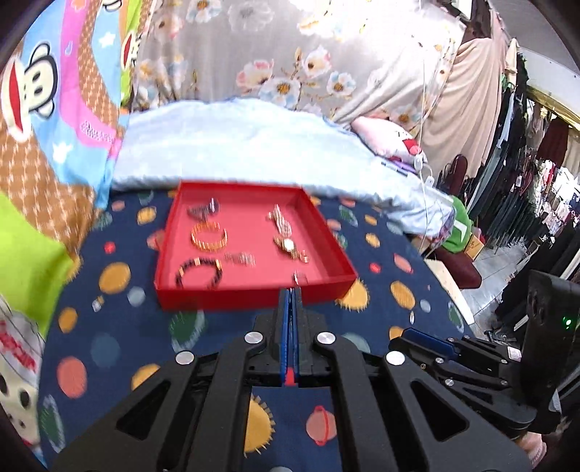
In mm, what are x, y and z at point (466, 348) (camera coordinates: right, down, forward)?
(158, 100, 134)

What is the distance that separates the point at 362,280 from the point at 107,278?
0.386 m

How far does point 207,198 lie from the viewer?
1.304ft

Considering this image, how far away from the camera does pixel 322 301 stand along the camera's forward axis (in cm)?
29.0

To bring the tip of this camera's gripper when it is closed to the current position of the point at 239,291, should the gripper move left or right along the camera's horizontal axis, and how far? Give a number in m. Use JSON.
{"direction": "left", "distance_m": 0.053}

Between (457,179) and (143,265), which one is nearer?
(143,265)

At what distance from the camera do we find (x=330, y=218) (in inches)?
18.68

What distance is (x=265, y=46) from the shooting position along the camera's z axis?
79.4 centimetres

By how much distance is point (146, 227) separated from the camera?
12.57 inches

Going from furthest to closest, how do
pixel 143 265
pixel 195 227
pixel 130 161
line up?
1. pixel 130 161
2. pixel 195 227
3. pixel 143 265

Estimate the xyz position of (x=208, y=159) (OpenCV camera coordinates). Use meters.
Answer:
(-0.191, -0.178, 0.478)

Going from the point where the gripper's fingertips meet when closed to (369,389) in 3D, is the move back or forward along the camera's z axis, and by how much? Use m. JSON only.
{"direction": "back", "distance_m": 0.080}

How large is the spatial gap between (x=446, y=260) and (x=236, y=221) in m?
1.200

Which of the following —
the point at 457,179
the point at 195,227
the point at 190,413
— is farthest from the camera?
the point at 457,179

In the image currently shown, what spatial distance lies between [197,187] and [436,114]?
4.742ft

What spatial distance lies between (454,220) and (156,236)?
1.090 meters

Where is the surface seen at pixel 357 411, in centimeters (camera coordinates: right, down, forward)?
(1.8, 4.6, 4.3)

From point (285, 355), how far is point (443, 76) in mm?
1621

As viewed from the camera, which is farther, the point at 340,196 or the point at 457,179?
the point at 457,179

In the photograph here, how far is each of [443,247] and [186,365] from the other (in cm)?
142.4

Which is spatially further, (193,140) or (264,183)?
(193,140)

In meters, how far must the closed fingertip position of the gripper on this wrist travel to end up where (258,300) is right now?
0.128

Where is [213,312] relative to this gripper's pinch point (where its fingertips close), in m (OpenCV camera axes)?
(-0.090, 0.055, 0.112)

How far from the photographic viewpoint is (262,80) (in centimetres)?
94.6

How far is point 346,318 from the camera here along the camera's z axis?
282 millimetres

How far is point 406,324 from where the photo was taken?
29.1 cm

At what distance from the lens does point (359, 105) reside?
3.627ft
